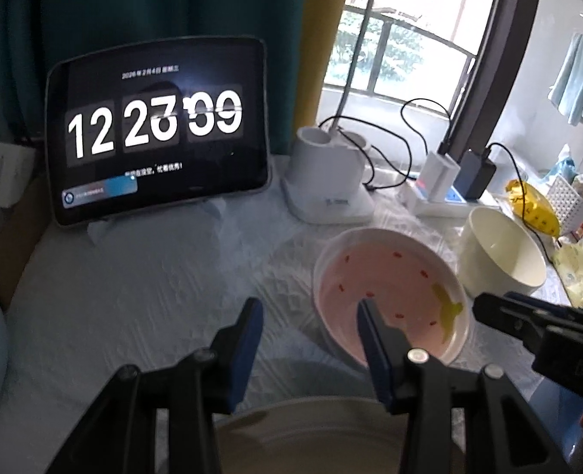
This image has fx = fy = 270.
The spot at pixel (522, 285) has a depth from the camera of 170 millimeters.
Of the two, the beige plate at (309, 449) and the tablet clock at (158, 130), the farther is the tablet clock.
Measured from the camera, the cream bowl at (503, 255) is 252 millimeters away.
